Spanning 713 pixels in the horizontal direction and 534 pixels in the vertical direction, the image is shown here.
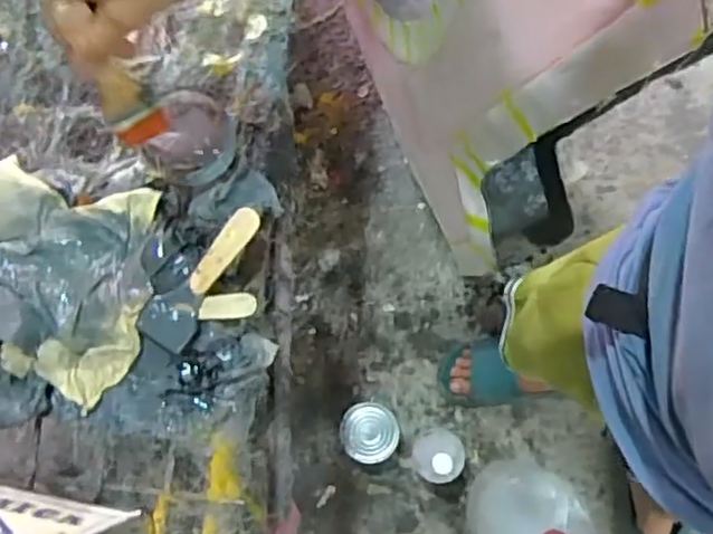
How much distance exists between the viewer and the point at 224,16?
640mm

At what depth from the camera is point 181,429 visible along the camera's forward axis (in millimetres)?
567

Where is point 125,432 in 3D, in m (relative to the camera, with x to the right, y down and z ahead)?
(-0.185, 0.133, 0.571)

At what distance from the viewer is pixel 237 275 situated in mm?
591

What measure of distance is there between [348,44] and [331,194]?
300mm

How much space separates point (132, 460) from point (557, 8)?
53.1cm

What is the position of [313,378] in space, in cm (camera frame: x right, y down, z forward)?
(-7.8, 20.0, 128.3)

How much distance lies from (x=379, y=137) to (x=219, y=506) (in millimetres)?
912

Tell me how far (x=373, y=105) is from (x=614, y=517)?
858 mm

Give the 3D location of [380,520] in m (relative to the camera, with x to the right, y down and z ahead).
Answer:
(0.042, 0.443, 1.245)

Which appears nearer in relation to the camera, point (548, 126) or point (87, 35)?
point (87, 35)

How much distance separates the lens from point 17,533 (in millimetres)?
479

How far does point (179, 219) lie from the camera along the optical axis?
57.5cm

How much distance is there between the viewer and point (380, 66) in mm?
1199

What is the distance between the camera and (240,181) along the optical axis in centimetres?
59.3

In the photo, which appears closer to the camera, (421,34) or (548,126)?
(548,126)

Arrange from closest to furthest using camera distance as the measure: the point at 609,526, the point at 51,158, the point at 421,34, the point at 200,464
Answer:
1. the point at 200,464
2. the point at 51,158
3. the point at 421,34
4. the point at 609,526

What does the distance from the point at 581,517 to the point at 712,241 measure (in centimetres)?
86.2

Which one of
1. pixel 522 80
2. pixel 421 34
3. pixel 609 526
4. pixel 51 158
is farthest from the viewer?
pixel 609 526

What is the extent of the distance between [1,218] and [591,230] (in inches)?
40.27

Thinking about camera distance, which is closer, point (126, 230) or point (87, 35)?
point (87, 35)

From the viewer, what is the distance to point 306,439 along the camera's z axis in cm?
128.6

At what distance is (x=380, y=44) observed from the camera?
1167mm
